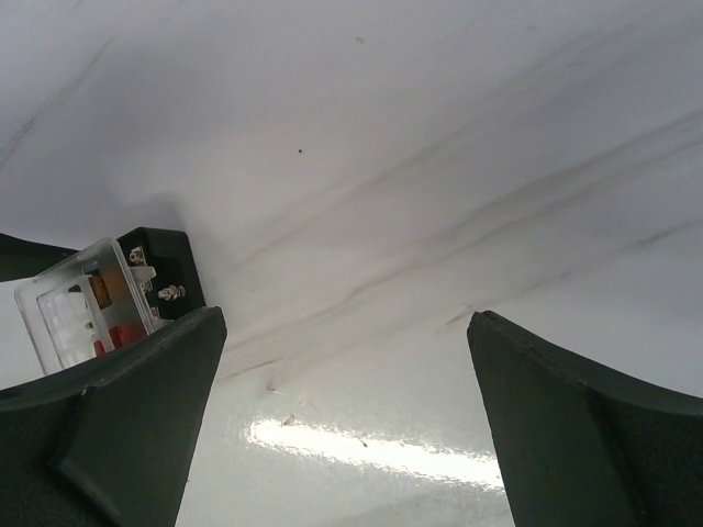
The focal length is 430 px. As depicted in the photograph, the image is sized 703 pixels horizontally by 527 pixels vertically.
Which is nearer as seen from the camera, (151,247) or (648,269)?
(648,269)

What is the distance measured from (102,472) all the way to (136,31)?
0.326 meters

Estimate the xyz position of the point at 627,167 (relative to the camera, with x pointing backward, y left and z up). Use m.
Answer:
(-0.189, -0.121, 0.044)

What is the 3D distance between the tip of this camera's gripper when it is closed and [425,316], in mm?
87

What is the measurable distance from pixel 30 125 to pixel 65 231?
0.325 ft

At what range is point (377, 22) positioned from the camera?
0.767ft

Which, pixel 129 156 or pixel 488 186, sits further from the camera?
pixel 129 156

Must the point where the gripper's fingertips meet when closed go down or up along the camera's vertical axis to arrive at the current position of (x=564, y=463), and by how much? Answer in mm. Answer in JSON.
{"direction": "down", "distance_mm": 22}

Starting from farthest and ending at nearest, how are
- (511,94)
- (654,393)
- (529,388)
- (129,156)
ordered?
1. (129,156)
2. (511,94)
3. (529,388)
4. (654,393)

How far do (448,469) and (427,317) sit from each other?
79 millimetres

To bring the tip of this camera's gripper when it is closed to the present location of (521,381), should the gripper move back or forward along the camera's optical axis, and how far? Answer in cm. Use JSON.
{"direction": "back", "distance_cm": 4.2}

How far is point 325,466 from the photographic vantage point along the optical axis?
0.248m

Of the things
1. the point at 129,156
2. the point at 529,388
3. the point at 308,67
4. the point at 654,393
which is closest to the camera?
the point at 654,393

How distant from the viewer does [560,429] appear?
0.286 ft

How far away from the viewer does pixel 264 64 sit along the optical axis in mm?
262

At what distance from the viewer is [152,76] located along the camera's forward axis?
29.9cm

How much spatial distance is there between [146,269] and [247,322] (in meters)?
0.070

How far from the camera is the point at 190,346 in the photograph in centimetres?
11.9

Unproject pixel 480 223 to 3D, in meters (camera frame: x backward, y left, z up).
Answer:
(-0.213, -0.062, 0.021)

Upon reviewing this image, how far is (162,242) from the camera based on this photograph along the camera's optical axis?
0.267 metres

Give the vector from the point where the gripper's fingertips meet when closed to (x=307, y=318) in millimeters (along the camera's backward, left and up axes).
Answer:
(-103, 22, -13)

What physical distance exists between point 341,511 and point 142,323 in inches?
6.31

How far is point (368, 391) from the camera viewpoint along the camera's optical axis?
9.35 inches

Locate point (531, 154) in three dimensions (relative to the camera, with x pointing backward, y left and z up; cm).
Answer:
(-20.4, -8.4, 5.3)

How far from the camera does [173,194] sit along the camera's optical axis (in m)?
0.292

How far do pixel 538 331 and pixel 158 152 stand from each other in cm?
26.5

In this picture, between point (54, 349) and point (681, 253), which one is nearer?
point (681, 253)
